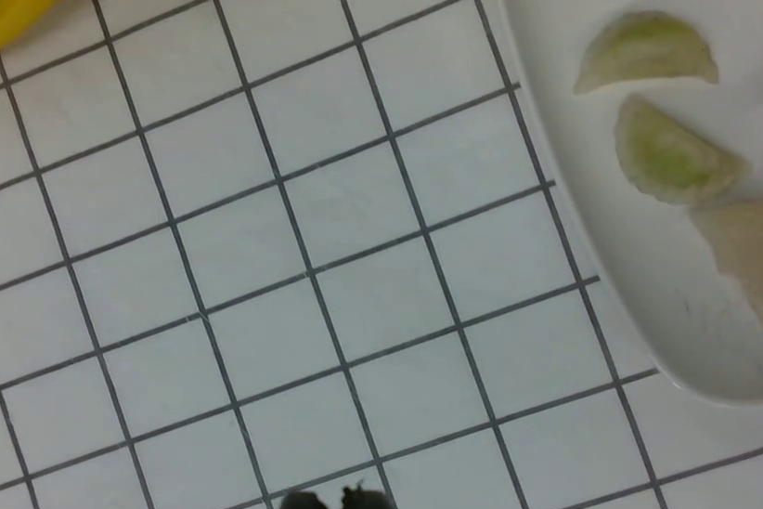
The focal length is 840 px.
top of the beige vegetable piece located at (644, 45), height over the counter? 1.8cm
